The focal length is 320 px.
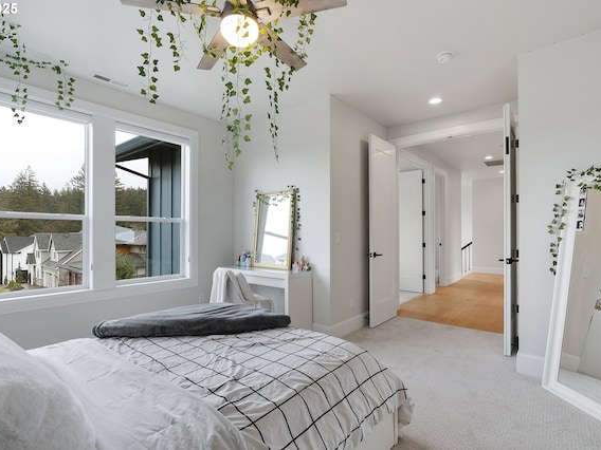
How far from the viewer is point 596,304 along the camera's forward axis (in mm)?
2215

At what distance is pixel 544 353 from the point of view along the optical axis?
8.57 feet

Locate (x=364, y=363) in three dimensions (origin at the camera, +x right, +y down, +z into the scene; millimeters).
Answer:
(329, 712, 1614)

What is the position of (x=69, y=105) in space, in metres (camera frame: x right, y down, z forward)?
(-1.93, -1.00, 2.69)

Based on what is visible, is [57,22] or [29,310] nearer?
[57,22]

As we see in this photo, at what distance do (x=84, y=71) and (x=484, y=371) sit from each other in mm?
4557

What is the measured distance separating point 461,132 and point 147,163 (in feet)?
12.8

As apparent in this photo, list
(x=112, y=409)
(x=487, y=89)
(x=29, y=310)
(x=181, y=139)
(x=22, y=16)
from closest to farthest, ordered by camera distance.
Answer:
(x=112, y=409)
(x=22, y=16)
(x=29, y=310)
(x=487, y=89)
(x=181, y=139)

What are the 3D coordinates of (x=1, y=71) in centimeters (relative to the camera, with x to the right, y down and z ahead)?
(-252, -130, 274)

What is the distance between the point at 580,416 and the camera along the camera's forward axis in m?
2.03

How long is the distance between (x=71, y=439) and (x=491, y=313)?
520 cm

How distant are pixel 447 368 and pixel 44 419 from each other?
2920 mm

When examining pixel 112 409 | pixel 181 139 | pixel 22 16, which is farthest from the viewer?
pixel 181 139

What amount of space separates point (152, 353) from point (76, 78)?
2.96m

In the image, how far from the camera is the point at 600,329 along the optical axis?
2.18 meters

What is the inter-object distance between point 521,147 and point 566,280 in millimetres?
1158

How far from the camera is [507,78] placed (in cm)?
313

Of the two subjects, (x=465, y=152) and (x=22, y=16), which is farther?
(x=465, y=152)

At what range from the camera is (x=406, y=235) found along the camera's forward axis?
250 inches

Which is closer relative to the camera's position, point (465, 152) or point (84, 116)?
point (84, 116)

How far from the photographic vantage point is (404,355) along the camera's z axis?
3.09m

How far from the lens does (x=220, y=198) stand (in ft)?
14.4

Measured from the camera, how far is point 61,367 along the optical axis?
135 cm
